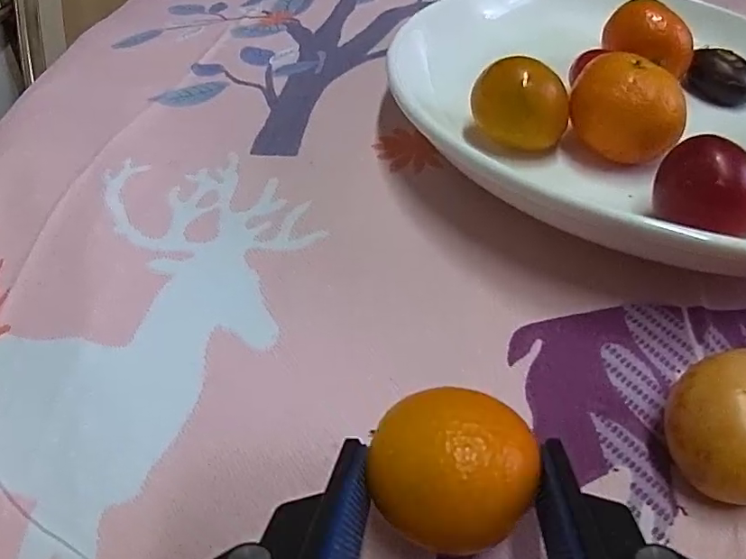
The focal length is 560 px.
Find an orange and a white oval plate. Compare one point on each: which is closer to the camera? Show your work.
Orange: at (455, 471), depth ≈ 10.2 cm
White oval plate: at (459, 24), depth ≈ 26.1 cm
Depths: 10.2 < 26.1
Answer: orange
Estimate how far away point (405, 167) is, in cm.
21.9
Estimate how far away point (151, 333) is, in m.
0.16
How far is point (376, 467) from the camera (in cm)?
10.9
